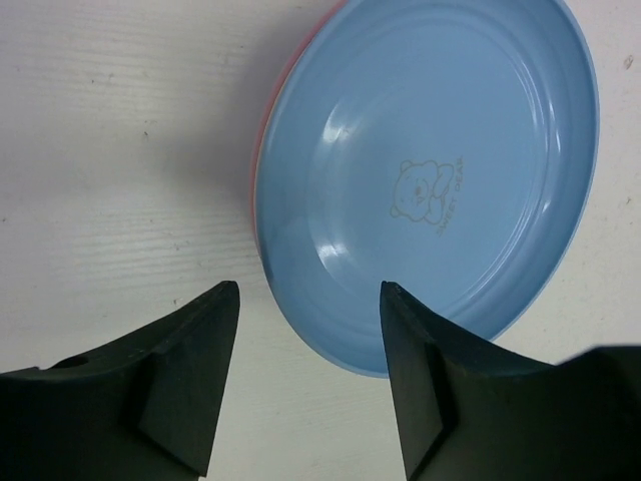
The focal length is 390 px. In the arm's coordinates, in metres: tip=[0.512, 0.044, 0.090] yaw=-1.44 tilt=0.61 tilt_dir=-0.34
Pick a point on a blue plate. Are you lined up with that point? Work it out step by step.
Blue plate: pixel (428, 155)
Going straight down, the gripper lands at: (287, 257)
Gap right in the image ≈ 0.079 m
Gap up in the image ≈ 0.041 m
Image right, in the arm's axes = (cos(yaw), sin(yaw)) = (cos(-1.44), sin(-1.44)) = (0.130, -0.991)
Image up, in the arm's axes = (-sin(yaw), cos(yaw)) = (0.991, 0.130)
Move = gap right · image right + gap up · image up = 0.079 · (0.130, -0.991) + 0.041 · (0.991, 0.130) = (0.051, -0.073) m
Goal = tip + move = (0.512, 0.044) + (0.051, -0.073) = (0.563, -0.029) m
Distance to move = √(0.051² + (-0.073)²) = 0.089 m
Lined up (within 0.02 m)? 0.089 ≥ 0.02, so no
